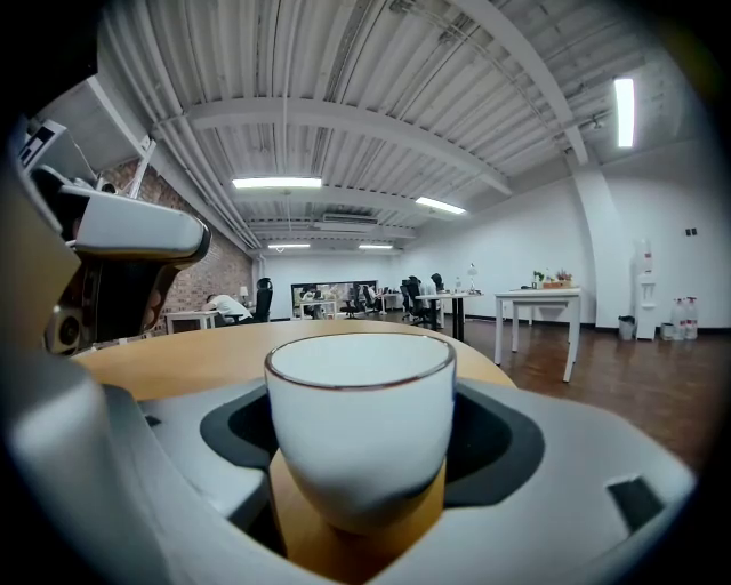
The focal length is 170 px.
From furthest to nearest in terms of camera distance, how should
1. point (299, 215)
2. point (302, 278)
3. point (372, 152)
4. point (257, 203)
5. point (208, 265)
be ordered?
point (302, 278) > point (299, 215) > point (257, 203) > point (208, 265) > point (372, 152)

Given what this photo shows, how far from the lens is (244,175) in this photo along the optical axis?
2164 millimetres

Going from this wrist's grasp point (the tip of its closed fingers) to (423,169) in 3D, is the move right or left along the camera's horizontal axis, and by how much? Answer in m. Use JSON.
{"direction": "right", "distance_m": 1.002}

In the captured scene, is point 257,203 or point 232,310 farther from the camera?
point 257,203

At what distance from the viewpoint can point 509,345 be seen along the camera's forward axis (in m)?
1.760

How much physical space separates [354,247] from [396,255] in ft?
4.719

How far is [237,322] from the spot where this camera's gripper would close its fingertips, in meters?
2.264

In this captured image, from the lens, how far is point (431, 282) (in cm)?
317.8

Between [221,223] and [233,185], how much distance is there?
93.7cm

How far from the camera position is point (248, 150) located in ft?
5.535

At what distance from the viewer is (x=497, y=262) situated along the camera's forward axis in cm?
303.5

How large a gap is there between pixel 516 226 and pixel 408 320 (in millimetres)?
3190

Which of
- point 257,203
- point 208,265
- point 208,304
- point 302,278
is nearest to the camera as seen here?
point 208,304

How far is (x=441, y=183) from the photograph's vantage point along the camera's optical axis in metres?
2.876

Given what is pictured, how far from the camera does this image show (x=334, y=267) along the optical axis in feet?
16.973

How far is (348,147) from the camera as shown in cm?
200.9

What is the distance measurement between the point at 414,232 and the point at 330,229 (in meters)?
2.618

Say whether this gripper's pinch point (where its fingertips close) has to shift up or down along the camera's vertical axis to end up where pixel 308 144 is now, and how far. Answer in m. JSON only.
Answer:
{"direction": "up", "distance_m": 2.064}

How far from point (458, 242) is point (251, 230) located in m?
5.205

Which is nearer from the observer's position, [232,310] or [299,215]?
[232,310]

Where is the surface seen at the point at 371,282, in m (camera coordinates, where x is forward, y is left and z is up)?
(5.642, -0.214, 0.313)

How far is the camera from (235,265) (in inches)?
146.62

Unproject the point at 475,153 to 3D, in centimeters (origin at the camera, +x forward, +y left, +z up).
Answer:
(198.8, -173.4, 218.0)

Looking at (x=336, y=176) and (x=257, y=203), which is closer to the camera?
(x=336, y=176)

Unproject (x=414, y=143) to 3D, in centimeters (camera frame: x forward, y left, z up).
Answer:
(168.0, -59.8, 182.7)

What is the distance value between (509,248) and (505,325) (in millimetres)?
1503

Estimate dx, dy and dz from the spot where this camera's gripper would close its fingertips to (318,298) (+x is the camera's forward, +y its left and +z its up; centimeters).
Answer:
(377.2, 108.0, -9.7)
